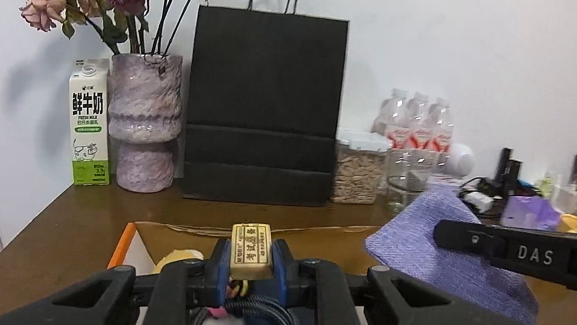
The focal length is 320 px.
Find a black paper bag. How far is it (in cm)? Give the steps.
Pixel: (266, 105)
Endpoints: (254, 203), (272, 12)
Apparent size = sqrt((272 - 254)^2 + (203 - 12)^2) = 192 px
Real size ≈ 32.9 cm
Depth = focal length * real size / apparent size = 320 * 32.9 / 192 = 54.8 cm
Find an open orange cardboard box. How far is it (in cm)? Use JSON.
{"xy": [123, 246], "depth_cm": 26.2}
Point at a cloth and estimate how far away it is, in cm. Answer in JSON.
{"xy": [425, 246], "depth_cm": 19.1}
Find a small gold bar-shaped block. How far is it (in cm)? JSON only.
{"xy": [249, 251], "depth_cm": 13.7}
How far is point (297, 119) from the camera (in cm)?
52.3
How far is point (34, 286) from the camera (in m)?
0.275
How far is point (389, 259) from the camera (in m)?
0.195
